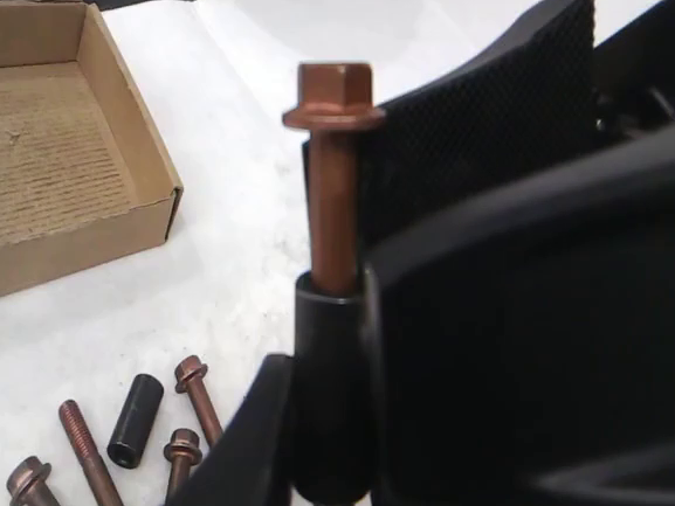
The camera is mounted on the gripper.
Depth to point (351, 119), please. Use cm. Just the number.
8.3
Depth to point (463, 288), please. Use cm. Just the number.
7.1
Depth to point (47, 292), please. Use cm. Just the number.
28.7
